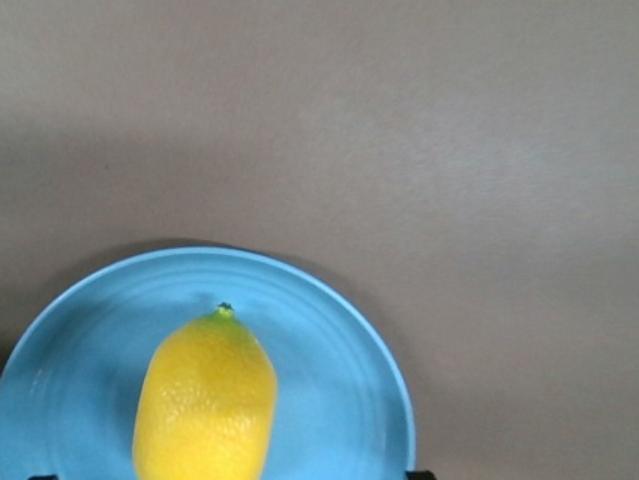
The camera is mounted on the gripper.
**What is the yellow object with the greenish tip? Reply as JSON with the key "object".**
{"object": "lemon"}

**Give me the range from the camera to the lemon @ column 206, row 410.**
220 millimeters

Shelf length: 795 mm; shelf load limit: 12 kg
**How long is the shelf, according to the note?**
795 mm

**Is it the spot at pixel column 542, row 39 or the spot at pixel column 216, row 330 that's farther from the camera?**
the spot at pixel column 542, row 39

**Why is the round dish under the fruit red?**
It's blue, not red.

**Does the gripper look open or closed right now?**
Open

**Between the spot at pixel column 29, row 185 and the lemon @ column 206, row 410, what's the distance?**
136 millimeters

